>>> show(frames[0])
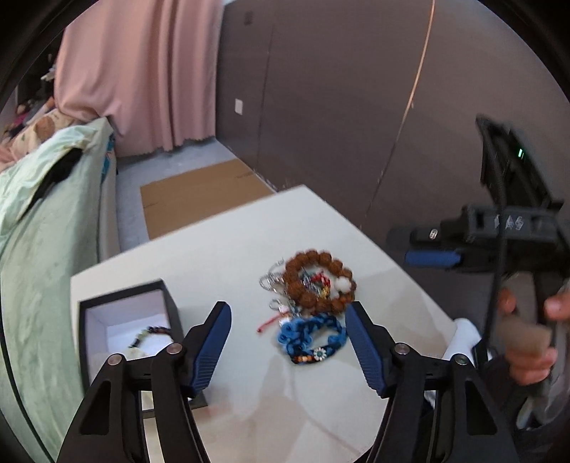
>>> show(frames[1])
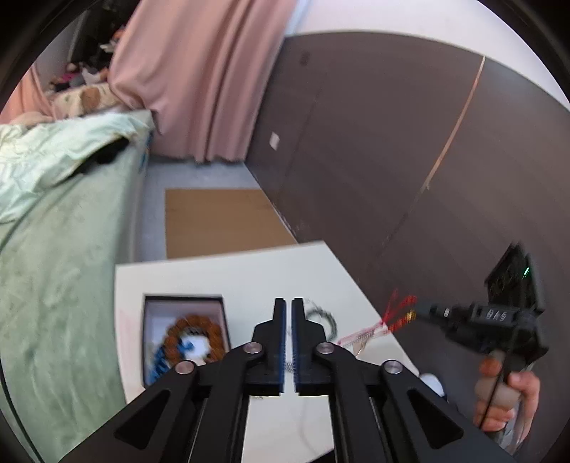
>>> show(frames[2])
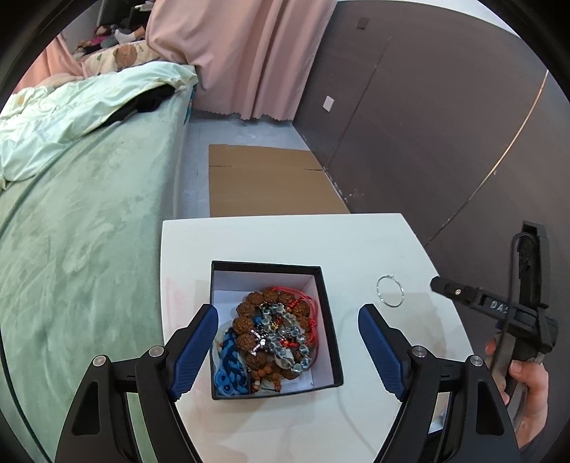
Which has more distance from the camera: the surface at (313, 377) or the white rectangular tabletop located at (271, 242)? the white rectangular tabletop located at (271, 242)
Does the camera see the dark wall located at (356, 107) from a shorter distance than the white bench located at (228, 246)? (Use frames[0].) no
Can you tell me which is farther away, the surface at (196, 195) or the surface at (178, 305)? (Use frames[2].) the surface at (196, 195)
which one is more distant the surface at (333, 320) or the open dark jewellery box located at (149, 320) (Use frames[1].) the surface at (333, 320)
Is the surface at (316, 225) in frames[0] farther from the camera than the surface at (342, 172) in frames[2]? no
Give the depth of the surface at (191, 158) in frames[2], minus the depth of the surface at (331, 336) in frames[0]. 32.8in
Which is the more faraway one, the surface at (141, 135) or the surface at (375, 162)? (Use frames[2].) the surface at (375, 162)
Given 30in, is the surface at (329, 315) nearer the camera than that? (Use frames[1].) yes
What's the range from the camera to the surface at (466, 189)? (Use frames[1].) 18.5in
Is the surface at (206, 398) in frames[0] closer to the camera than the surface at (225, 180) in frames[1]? yes
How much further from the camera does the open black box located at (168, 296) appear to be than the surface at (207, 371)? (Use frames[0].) 4.3in
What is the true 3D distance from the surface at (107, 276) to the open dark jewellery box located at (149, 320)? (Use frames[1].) 5.5in
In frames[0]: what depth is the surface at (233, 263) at 10.8in
